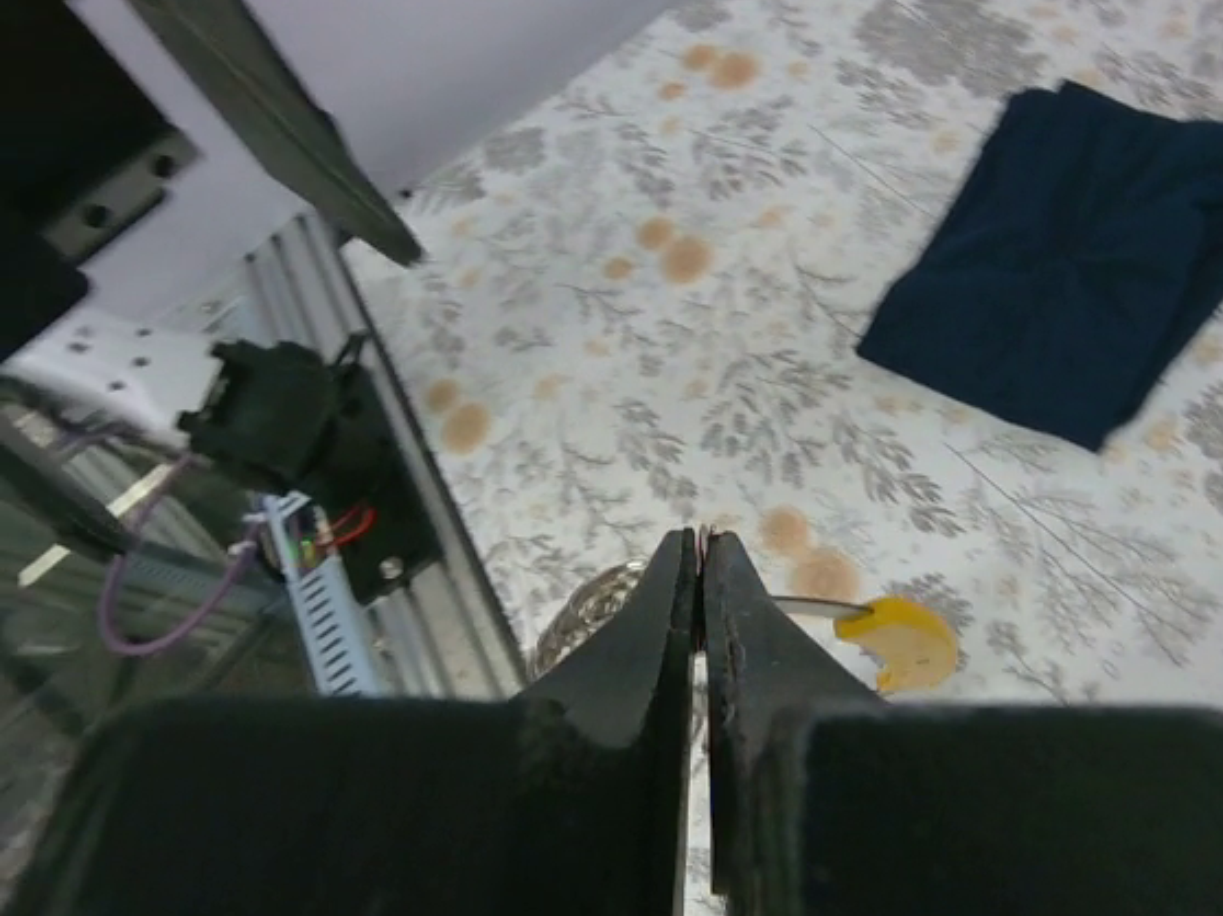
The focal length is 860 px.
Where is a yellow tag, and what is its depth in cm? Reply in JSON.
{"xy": [923, 658], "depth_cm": 45.4}
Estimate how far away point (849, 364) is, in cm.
54.8
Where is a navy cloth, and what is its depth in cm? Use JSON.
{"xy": [1107, 220], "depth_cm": 48.7}
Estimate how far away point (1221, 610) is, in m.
0.425
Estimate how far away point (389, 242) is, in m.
0.182
